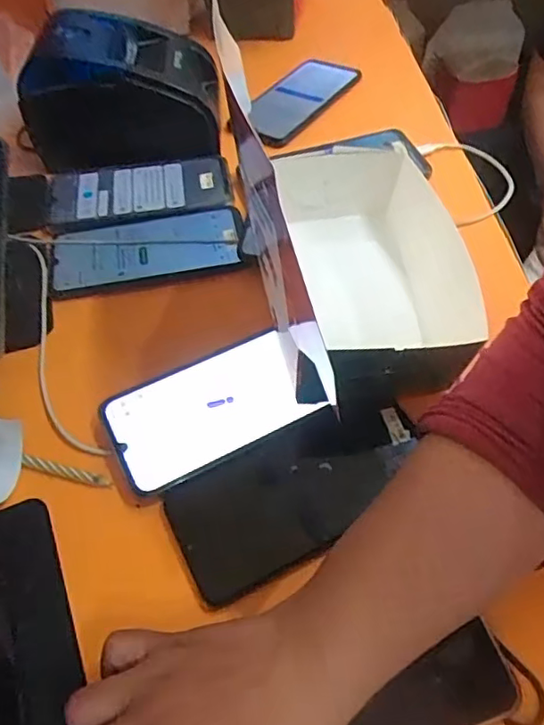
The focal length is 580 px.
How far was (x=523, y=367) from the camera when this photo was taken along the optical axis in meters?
0.285

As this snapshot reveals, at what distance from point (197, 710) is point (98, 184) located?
0.444 metres

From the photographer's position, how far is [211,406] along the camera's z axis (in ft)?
1.299

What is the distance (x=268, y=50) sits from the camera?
72.5 centimetres

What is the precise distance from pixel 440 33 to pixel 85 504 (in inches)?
57.44

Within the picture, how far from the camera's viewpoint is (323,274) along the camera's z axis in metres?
0.469

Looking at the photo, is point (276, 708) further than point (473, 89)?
No

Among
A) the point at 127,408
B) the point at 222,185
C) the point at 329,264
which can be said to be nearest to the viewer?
the point at 127,408

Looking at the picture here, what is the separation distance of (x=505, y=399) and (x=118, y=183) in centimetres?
40.5

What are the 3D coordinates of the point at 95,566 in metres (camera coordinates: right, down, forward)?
(-0.107, 0.124, 0.351)

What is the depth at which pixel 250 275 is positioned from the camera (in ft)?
1.558

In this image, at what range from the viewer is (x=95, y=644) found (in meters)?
0.331

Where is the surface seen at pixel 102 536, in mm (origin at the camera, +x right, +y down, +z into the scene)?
(-105, 108, 358)

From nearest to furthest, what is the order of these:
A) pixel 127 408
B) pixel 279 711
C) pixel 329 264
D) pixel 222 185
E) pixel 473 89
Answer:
1. pixel 279 711
2. pixel 127 408
3. pixel 329 264
4. pixel 222 185
5. pixel 473 89

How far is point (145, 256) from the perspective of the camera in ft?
1.580

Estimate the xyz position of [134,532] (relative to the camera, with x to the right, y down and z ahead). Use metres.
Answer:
(-0.085, 0.105, 0.356)

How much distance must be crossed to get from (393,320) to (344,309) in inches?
1.68

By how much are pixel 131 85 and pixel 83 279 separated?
0.594 ft

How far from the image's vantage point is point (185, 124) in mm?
558

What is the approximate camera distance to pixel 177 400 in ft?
1.297

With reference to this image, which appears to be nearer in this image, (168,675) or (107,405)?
(168,675)

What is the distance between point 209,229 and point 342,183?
0.390ft

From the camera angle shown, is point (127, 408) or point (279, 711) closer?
point (279, 711)
